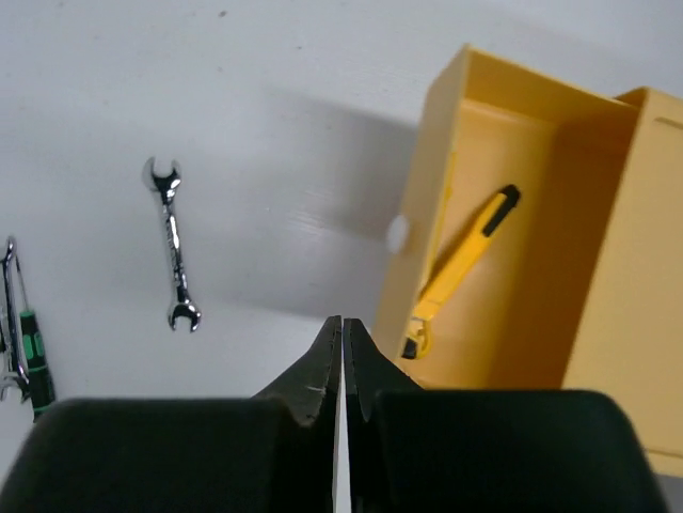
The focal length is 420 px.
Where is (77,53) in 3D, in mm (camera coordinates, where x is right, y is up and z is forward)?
(-227, 173, 350)

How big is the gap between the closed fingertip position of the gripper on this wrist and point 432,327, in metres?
0.126

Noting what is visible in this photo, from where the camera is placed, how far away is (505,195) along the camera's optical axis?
0.240 meters

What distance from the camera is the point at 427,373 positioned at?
0.263 m

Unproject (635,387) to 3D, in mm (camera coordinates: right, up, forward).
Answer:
(152, -67, 218)

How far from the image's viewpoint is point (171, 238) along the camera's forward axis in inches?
14.82

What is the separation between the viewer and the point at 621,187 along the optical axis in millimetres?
203

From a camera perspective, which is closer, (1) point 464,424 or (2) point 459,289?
(1) point 464,424

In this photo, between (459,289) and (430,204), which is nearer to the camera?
(430,204)

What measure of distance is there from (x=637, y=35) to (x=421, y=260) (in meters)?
0.428

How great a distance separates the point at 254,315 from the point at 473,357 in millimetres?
212

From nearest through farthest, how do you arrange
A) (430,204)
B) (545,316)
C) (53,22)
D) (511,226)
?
(430,204) < (545,316) < (511,226) < (53,22)

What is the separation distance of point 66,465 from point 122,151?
391mm

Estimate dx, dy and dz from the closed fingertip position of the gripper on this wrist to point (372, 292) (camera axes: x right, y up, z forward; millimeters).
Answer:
(28, -9, 264)

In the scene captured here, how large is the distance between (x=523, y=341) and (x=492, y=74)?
0.497ft

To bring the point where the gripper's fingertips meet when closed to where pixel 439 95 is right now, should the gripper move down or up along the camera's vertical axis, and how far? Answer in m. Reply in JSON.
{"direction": "up", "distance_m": 0.110}

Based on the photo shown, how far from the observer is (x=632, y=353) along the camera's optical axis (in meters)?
0.216

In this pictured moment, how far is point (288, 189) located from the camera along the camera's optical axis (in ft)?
1.278

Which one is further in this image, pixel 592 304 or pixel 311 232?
pixel 311 232

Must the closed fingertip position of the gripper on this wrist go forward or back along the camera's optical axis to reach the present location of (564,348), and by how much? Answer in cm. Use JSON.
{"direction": "forward", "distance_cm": 7.0}

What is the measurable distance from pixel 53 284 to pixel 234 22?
28.0 centimetres

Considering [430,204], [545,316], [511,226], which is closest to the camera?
[430,204]

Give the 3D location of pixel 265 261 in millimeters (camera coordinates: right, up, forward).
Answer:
(-76, -2, 393)

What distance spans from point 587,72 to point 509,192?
287mm

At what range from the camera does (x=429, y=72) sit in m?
0.400

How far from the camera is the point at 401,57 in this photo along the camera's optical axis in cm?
39.4

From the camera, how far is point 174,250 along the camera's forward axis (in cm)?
37.8
